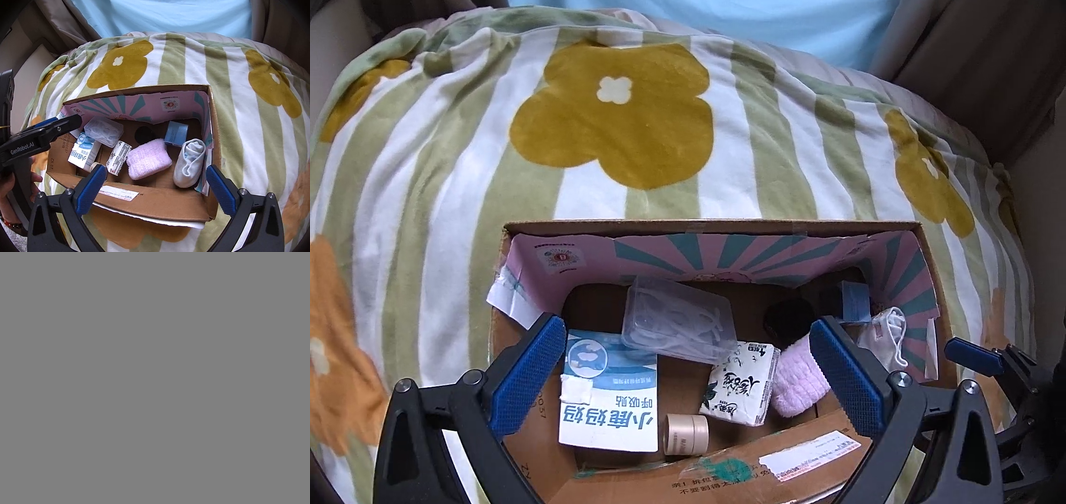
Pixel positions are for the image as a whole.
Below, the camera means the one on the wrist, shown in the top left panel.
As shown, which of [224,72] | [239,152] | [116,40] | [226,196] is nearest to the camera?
[226,196]

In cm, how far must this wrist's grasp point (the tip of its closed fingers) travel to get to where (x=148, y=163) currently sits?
6.3

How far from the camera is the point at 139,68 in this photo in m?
0.317

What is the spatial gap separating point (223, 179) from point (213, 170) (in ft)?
0.047

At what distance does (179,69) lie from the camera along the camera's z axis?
29.0cm

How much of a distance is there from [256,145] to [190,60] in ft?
0.968

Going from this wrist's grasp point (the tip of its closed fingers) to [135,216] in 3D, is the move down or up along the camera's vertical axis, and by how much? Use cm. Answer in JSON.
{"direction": "down", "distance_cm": 5.7}

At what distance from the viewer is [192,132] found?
21.5cm

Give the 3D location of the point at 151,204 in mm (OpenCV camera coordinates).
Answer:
(-5, 89, 126)

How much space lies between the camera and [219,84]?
0.846ft

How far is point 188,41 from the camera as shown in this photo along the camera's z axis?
1.055 ft

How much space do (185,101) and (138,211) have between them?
0.163 meters

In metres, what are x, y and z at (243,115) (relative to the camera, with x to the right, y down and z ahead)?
(0.195, -0.038, 0.212)

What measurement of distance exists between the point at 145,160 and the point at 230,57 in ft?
1.298

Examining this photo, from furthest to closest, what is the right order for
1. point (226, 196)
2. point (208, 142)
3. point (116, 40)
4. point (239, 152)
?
point (116, 40) > point (239, 152) > point (208, 142) > point (226, 196)

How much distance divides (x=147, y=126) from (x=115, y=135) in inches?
2.72

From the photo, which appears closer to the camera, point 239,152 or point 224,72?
point 239,152

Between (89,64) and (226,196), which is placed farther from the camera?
(89,64)

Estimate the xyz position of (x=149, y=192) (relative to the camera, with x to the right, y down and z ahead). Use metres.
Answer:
(-0.009, 0.092, 0.163)

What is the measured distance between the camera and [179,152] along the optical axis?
21.0 cm

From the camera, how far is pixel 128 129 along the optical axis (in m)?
0.252

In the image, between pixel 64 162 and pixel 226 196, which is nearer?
pixel 226 196

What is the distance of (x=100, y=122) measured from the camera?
24.0cm

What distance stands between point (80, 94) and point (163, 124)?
31.0 centimetres

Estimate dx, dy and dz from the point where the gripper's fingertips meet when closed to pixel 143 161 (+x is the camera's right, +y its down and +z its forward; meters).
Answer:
(-0.020, 0.013, 0.062)

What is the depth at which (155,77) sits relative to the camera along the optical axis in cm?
29.3

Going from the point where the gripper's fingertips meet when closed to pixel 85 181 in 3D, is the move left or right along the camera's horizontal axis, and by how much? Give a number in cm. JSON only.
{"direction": "left", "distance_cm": 5.7}
